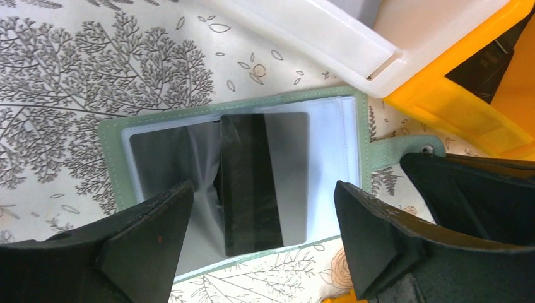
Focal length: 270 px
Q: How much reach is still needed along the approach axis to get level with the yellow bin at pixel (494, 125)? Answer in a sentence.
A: The approach-axis offset between the TCP and the yellow bin is 0.037 meters.
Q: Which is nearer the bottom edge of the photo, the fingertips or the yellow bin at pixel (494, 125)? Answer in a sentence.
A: The fingertips are nearer the bottom of the photo than the yellow bin at pixel (494, 125).
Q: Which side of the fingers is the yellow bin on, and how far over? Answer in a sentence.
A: The lateral move that lines the hand up with the yellow bin is 0.140 meters to the right.
